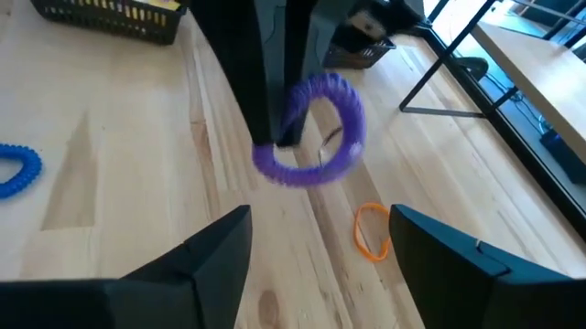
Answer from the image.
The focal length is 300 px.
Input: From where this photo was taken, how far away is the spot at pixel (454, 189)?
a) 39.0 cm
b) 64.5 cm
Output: a
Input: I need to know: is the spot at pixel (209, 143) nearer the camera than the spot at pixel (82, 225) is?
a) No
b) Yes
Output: a
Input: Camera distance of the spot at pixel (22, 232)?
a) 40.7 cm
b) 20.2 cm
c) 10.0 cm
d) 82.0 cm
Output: b
